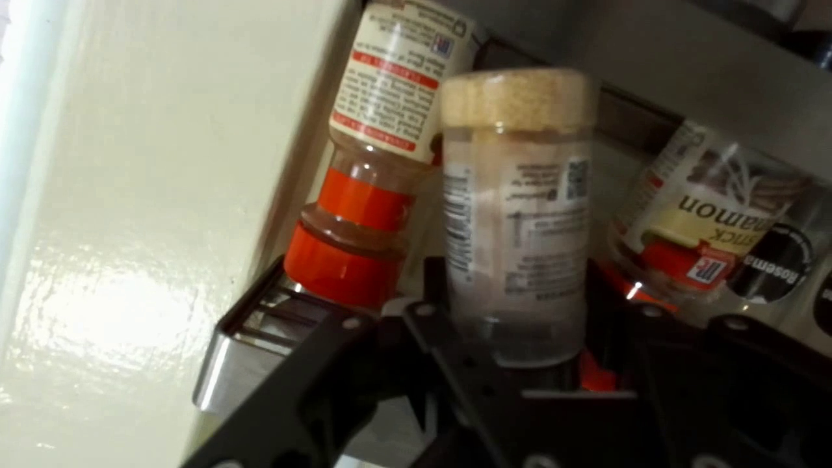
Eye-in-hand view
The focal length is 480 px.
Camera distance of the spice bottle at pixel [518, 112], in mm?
116 mm
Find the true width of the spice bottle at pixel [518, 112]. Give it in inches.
1.5 in
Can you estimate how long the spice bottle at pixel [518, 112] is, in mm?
78 mm
